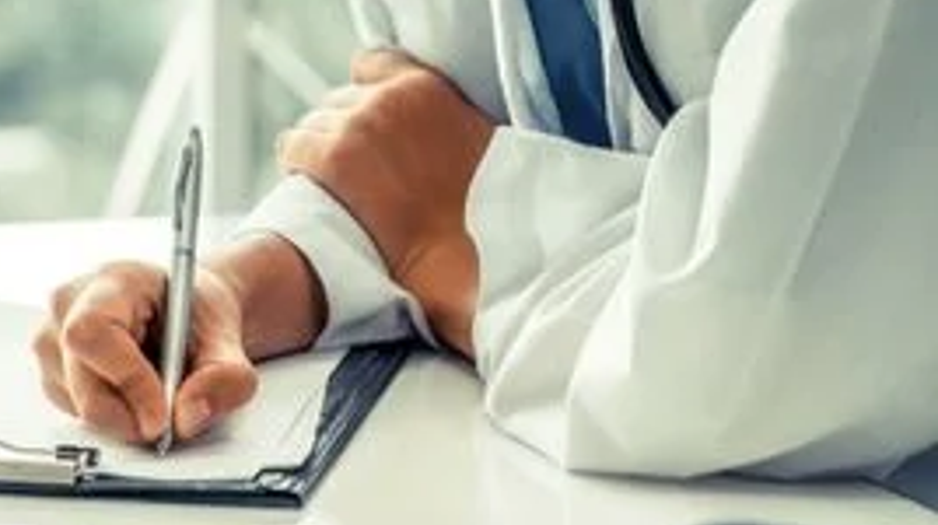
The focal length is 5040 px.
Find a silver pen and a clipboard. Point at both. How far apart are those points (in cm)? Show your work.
Silver pen: pixel (180, 274), depth ≈ 199.5 cm
Clipboard: pixel (8, 421), depth ≈ 196.8 cm
Gap across the image ≈ 8.9 cm
Depth gap = 199.5 - 196.8 = 2.7 cm
Straight-line distance = √(gap across the image² + depth gap²) = √(8.9² + 2.7²) = 9.3 cm
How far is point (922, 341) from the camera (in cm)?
190.2
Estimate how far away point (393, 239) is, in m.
2.182
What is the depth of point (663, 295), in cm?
192.2
